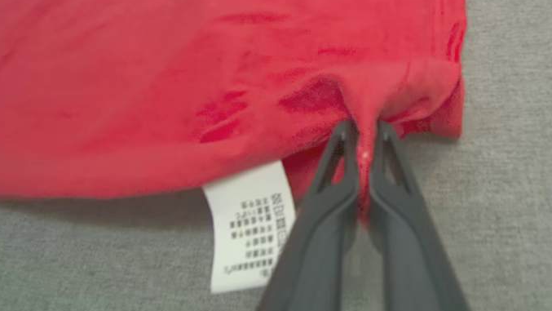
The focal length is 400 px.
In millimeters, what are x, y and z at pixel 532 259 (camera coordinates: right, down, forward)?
(80, 34, 115)

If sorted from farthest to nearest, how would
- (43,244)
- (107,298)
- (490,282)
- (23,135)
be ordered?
(23,135) → (43,244) → (107,298) → (490,282)

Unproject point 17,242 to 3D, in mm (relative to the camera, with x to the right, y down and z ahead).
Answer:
(-104, 35, 191)

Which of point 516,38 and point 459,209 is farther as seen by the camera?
point 516,38

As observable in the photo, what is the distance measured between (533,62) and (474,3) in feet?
0.15

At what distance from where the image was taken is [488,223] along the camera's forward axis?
124mm

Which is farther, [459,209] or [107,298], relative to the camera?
[107,298]

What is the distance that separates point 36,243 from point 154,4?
0.14 metres

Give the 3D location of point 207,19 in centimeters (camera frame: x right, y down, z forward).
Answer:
(-3.4, -6.9, 20.8)

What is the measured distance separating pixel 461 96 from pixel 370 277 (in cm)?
7.2

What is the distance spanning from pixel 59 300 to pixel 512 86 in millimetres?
192

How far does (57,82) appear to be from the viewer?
0.753 feet

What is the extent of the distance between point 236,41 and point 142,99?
49mm

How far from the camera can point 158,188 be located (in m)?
0.16

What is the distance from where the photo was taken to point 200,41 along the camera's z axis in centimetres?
19.9

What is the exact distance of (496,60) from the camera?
15.5 centimetres

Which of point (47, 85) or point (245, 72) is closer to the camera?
point (245, 72)

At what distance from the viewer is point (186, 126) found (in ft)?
0.57

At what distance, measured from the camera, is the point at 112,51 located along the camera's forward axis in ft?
0.75

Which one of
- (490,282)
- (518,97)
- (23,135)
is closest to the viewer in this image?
(490,282)

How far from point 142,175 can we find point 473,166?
0.406 ft

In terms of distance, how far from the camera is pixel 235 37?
195mm

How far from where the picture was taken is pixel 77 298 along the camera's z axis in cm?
16.8
